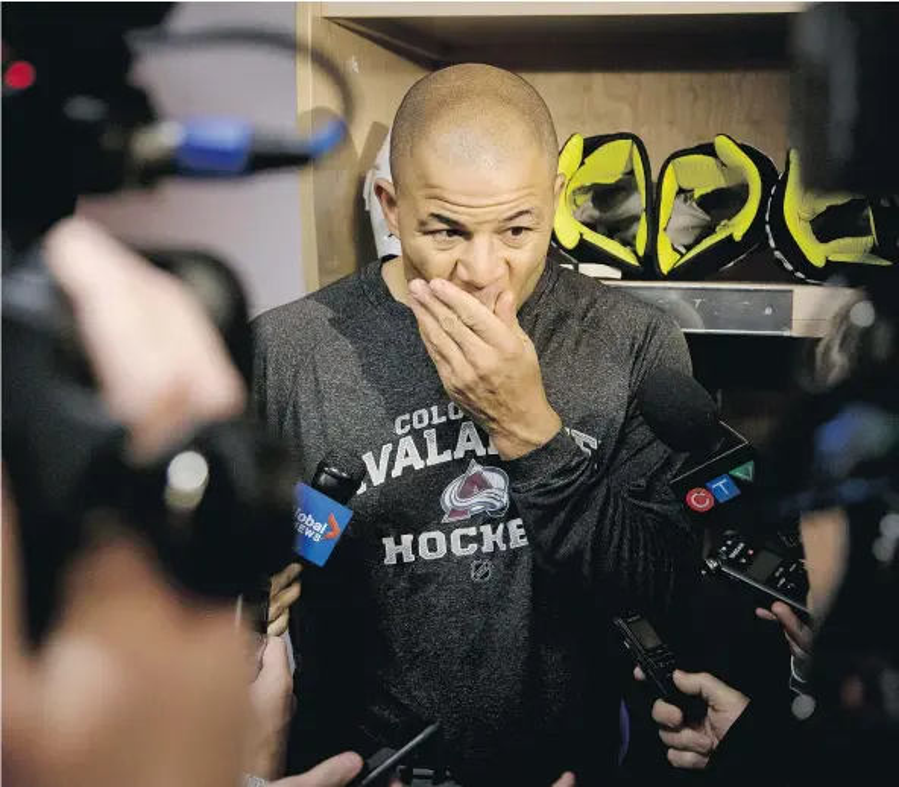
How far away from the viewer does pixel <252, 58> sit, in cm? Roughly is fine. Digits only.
108
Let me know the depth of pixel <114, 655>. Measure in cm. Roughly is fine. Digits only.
92
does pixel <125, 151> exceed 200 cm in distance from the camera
No.
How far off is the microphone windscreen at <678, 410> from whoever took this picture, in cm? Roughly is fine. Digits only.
101
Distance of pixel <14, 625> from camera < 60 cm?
No.
